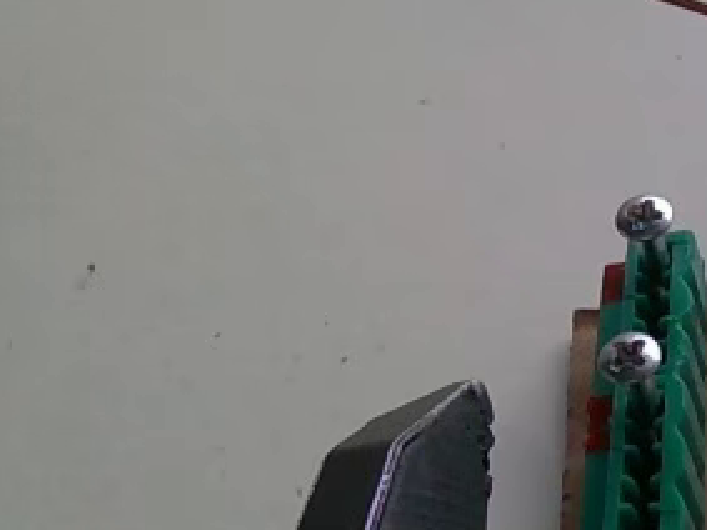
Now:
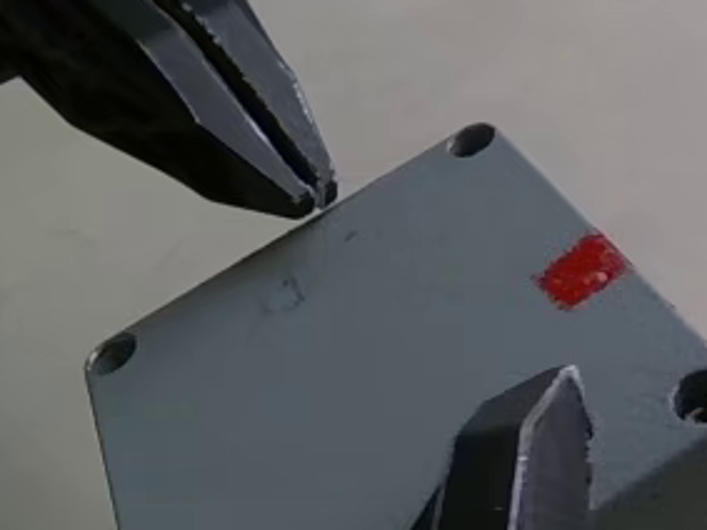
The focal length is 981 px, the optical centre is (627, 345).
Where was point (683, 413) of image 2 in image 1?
moved
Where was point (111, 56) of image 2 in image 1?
out of view
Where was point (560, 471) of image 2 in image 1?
on the gripper
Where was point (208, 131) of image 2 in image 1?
out of view
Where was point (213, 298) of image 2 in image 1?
out of view
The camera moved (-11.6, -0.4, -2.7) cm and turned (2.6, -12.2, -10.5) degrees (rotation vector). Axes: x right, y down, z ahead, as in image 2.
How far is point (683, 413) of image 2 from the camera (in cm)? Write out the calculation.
Same point in image 1: it moved, so can't triangulate
Depth ≈ 10.9 cm
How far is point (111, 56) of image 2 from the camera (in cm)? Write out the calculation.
Same point in image 1: out of view, so can't triangulate
Depth ≈ 14.8 cm
